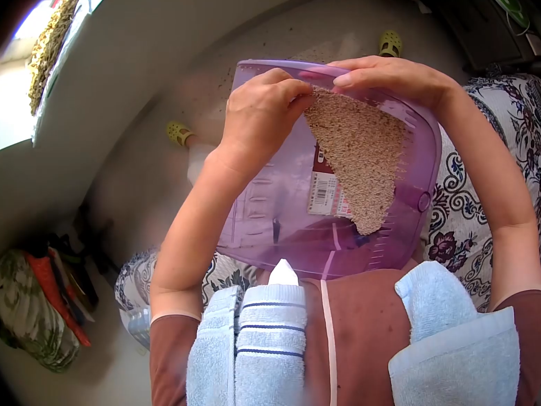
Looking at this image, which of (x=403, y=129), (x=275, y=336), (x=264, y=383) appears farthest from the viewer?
(x=403, y=129)

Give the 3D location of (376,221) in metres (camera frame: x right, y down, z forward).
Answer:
(0.156, 0.026, 0.288)

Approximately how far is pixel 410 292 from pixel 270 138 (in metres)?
0.186

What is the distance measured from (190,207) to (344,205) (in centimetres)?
20.4

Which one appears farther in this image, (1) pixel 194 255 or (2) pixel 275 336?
(1) pixel 194 255

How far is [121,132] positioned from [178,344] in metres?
1.228

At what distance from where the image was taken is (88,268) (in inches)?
51.18

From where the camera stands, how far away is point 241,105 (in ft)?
0.587

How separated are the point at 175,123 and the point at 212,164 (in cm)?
77.3

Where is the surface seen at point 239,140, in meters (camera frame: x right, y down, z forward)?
(-0.029, -0.057, 0.189)

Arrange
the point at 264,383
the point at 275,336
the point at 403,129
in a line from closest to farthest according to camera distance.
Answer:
the point at 264,383, the point at 275,336, the point at 403,129

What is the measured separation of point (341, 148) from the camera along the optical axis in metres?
0.256

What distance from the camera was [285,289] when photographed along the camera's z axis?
0.181 m

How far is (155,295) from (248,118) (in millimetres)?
240

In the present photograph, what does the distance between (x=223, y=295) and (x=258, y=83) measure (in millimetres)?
226

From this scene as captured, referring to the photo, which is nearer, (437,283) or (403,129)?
(437,283)

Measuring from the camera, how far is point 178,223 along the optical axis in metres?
0.226

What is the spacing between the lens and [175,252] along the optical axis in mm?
224

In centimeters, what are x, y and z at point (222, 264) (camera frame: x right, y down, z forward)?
(-13.4, 16.7, 56.2)

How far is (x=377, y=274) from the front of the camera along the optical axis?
0.186m

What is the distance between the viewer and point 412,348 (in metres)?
0.101

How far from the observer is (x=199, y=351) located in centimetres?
16.3
